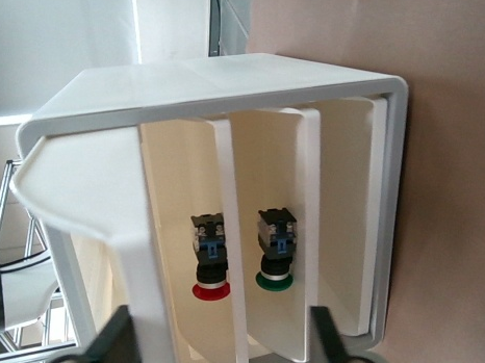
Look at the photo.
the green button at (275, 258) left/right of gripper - right
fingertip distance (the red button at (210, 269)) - 21.9 centimeters
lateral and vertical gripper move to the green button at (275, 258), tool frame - 3.7 centimeters to the right, 3.0 centimeters down
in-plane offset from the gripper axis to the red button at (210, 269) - 2.5 centimeters to the left, 3.7 centimeters down
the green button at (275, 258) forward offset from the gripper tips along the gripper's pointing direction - 22.9 centimeters
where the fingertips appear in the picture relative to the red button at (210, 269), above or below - below
